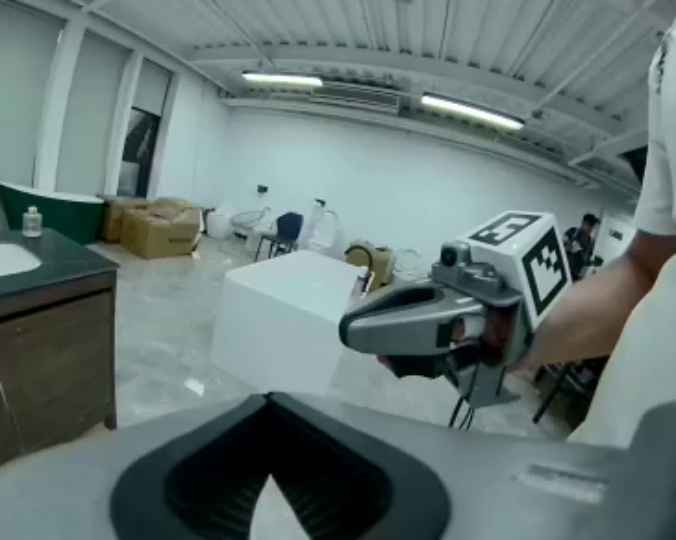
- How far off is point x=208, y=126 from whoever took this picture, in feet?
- 14.1 ft
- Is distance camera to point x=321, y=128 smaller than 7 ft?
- nope
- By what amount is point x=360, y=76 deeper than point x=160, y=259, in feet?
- 2.4 ft
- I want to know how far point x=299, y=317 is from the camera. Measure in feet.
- 4.4 ft
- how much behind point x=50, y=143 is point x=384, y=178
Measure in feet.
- 8.7 ft
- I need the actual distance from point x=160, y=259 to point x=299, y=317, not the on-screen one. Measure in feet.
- 7.4 ft
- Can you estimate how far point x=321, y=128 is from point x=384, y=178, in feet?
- 4.5 ft
